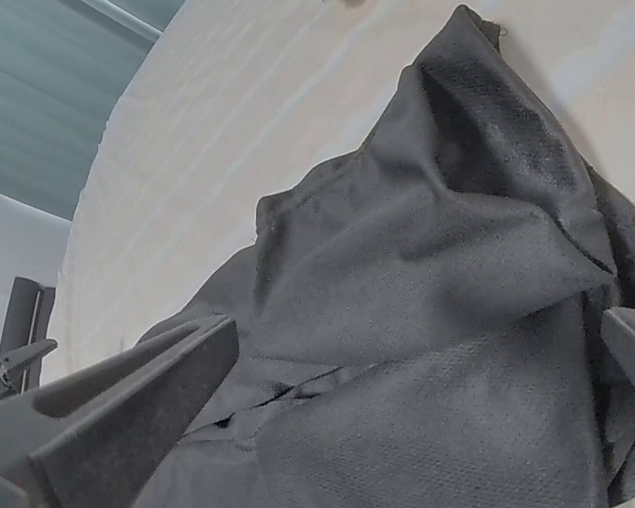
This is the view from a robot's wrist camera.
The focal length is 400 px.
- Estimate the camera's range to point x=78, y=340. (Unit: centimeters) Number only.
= 72
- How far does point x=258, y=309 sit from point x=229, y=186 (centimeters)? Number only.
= 15
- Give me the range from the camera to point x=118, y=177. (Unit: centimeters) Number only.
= 82
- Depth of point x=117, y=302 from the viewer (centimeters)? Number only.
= 56
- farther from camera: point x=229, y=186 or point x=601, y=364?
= point x=229, y=186
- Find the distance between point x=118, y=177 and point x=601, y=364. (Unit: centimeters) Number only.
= 90
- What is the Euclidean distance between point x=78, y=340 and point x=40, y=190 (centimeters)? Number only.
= 206
